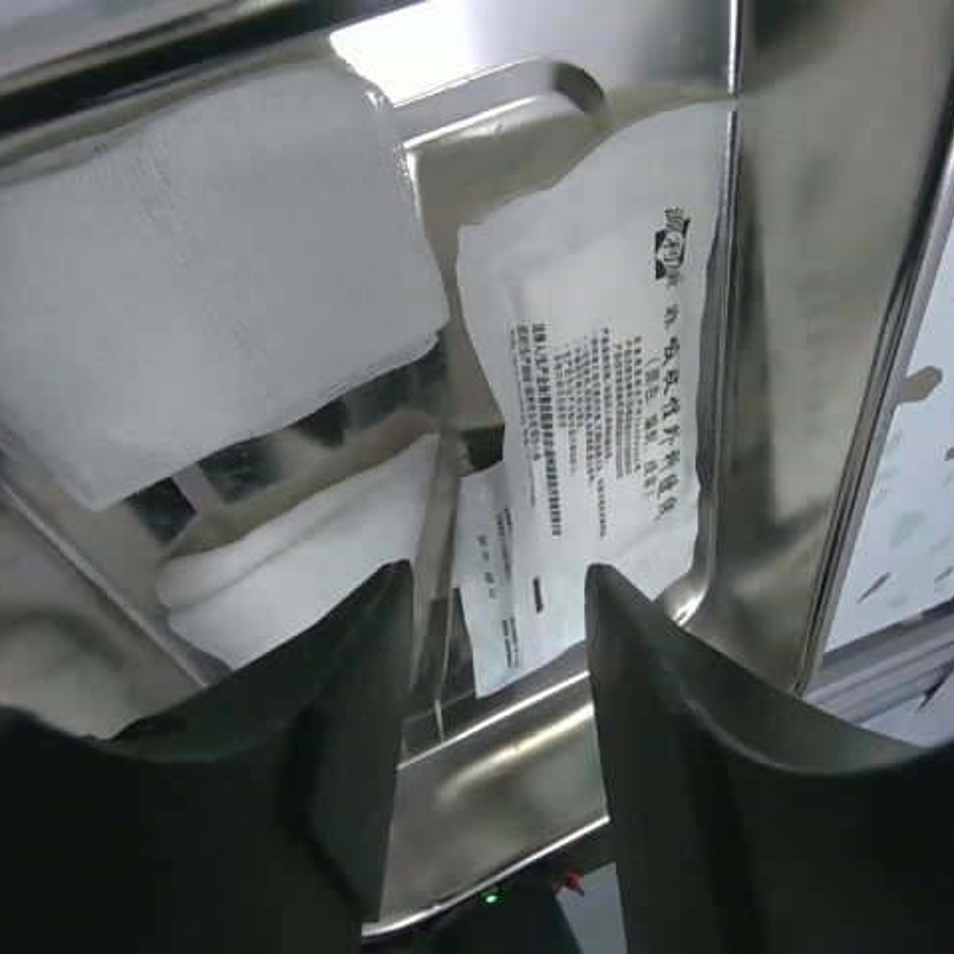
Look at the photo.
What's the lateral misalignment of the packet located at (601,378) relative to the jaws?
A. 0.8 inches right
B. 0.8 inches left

A

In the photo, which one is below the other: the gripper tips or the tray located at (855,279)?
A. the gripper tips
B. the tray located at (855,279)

A

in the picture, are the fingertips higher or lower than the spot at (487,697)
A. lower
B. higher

B

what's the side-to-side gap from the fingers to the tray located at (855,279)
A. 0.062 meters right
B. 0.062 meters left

A

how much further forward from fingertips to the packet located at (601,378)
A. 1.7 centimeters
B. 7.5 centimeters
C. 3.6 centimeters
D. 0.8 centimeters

C

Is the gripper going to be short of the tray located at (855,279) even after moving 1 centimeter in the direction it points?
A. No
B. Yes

B

